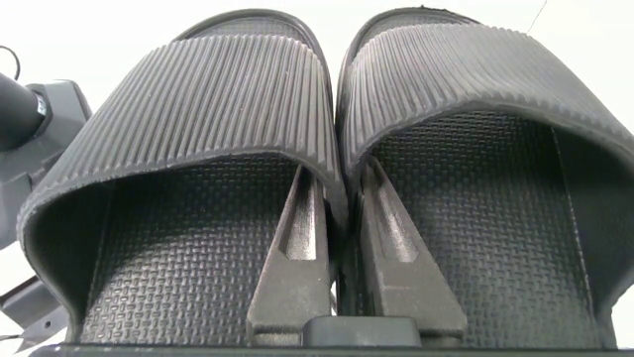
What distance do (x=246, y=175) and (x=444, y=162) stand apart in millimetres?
73

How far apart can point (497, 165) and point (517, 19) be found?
0.449 m

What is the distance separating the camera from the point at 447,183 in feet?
0.385

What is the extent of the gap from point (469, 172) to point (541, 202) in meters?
0.025

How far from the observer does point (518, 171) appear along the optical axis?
118 mm

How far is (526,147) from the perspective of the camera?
0.397ft

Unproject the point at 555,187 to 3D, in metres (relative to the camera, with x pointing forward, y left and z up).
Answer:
(0.113, -0.085, -0.004)

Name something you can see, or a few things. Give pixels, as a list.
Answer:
- black slippers [238, 109]

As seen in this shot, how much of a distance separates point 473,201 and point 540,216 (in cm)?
2.1

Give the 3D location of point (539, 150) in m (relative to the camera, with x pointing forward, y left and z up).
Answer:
(0.120, -0.084, 0.010)

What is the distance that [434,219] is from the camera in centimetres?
10.9

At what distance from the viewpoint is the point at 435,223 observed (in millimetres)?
108

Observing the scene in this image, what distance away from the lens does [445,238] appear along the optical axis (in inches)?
4.10

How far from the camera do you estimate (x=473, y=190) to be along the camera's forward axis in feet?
0.381

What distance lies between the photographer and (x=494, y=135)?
0.122 m
